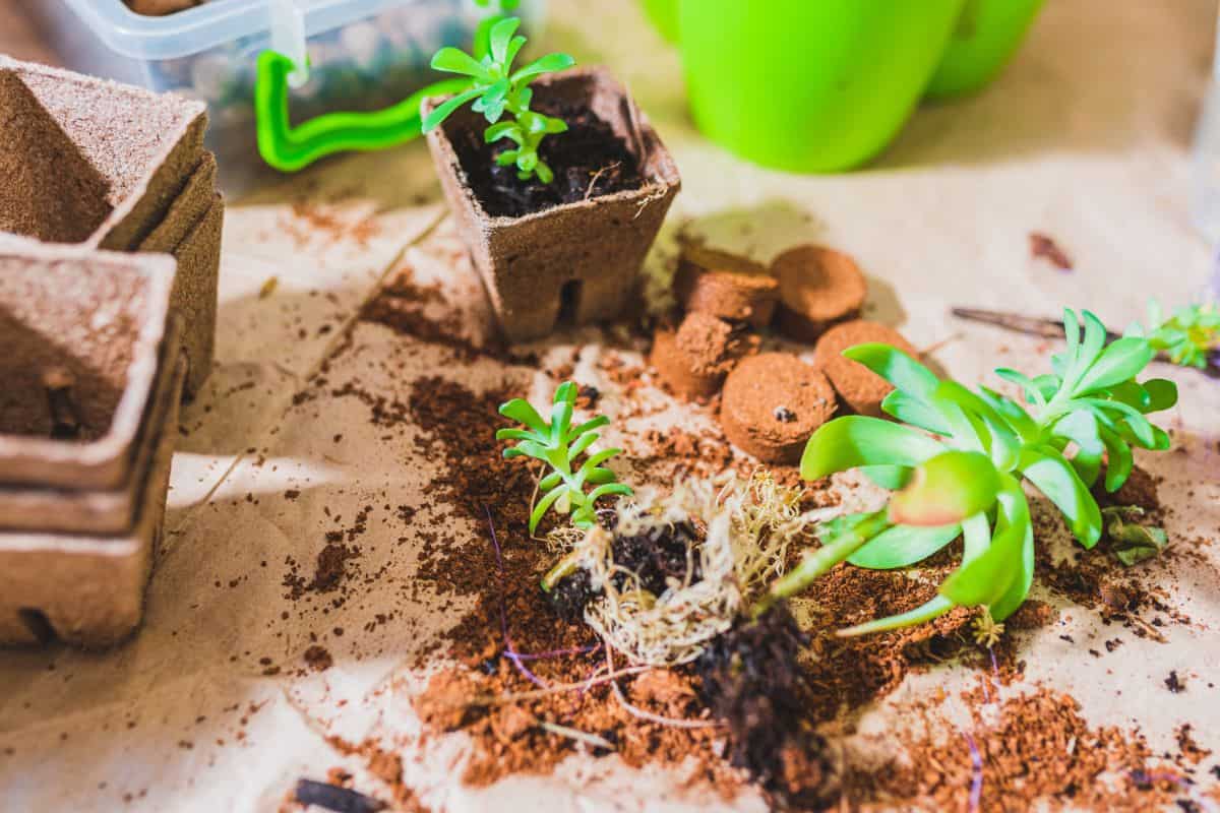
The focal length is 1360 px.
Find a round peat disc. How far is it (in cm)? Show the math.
Pixel: (775, 407)
Edge pixels: (727, 435), (824, 376)
Size in the image = sqrt((824 - 727)^2 + (435 - 376)^2) = 114 px
Actual size: about 3.7 cm
Distance from the camera = focal length * actual size / size in the image = 1360 * 3.7 / 114 = 44.1 cm
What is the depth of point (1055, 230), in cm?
53.6
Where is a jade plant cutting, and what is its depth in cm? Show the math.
Pixel: (983, 466)
Edge pixels: (756, 603), (1163, 379)
Size in the image = sqrt((1163 - 756)^2 + (603 - 379)^2) = 465 px
Actual size: about 13.7 cm
Distance from the camera = focal length * actual size / size in the image = 1360 * 13.7 / 465 = 40.1 cm
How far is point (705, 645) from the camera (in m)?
0.390
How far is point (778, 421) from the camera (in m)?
0.440
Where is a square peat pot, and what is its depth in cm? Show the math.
Pixel: (563, 234)
Edge pixels: (512, 339), (617, 83)
Size in the image = sqrt((617 - 512)^2 + (339 - 83)^2) = 277 px
Actual size: about 9.2 cm
Distance from the camera = focal length * actual size / size in the image = 1360 * 9.2 / 277 = 45.2 cm
